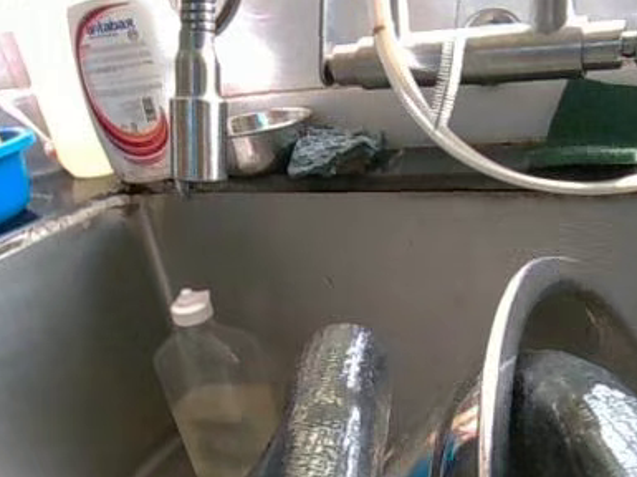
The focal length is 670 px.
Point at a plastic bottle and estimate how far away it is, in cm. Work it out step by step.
Position in the image: (212, 371)
Endpoints: (168, 404), (267, 366)
Size in pixels = sqrt((267 - 168)^2 + (404 - 366)^2) = 106 px
True size ≈ 8.2 cm
Distance = focal length * true size / size in pixels = 670 * 8.2 / 106 = 51.8 cm
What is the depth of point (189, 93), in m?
0.263
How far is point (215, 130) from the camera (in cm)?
27.2
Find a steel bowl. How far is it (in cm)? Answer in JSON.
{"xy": [265, 138], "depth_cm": 45.1}
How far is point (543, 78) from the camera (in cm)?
36.7
